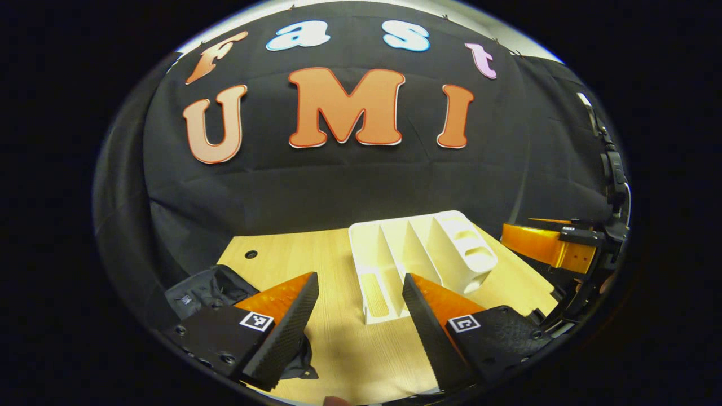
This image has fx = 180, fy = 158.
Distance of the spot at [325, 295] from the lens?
approximately 43.6 cm
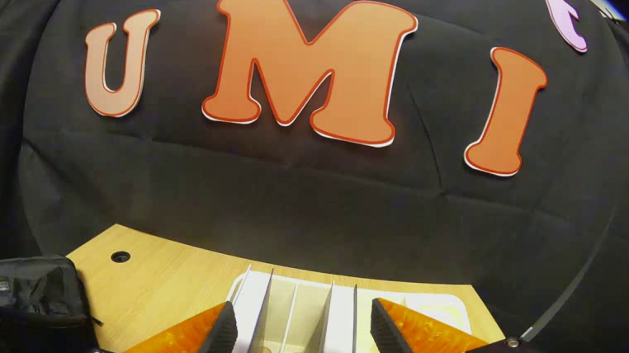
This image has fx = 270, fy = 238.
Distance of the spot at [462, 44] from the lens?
approximately 36.9 cm
